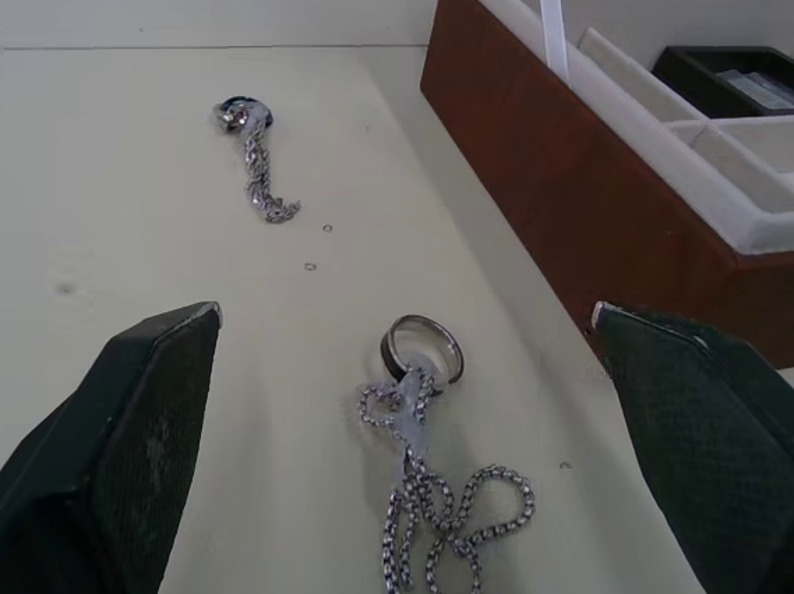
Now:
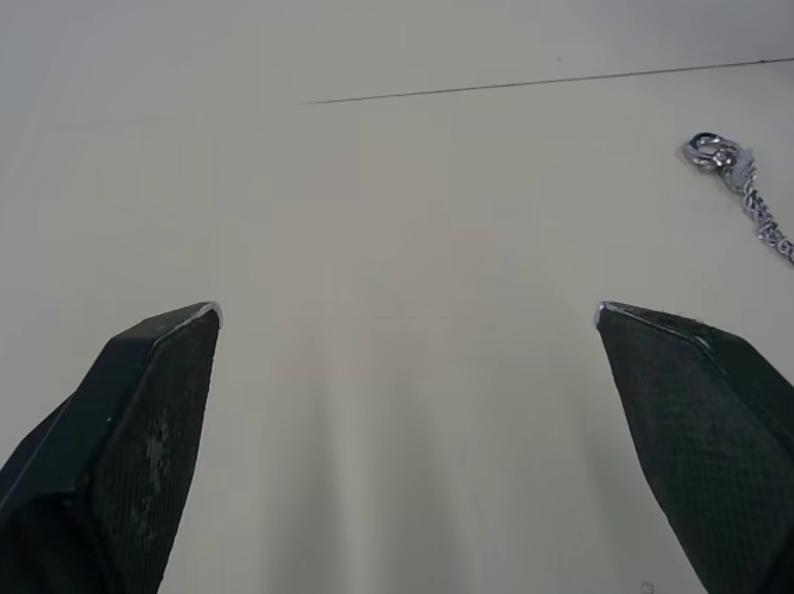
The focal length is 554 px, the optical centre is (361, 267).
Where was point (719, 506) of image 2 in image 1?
on the gripper
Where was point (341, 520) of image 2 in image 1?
out of view
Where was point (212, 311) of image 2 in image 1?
on the gripper
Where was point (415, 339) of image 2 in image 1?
out of view
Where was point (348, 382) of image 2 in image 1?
out of view
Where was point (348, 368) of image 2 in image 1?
out of view
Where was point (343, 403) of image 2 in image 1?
out of view
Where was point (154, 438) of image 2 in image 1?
on the gripper
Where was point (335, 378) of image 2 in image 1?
out of view
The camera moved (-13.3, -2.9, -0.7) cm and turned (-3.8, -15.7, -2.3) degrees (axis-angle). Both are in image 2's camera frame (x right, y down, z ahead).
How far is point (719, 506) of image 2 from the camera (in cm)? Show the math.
In image 1: it moves with the camera, so can't triangulate
Depth ≈ 6.7 cm
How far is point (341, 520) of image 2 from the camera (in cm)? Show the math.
In image 1: out of view, so can't triangulate
Depth ≈ 14.7 cm
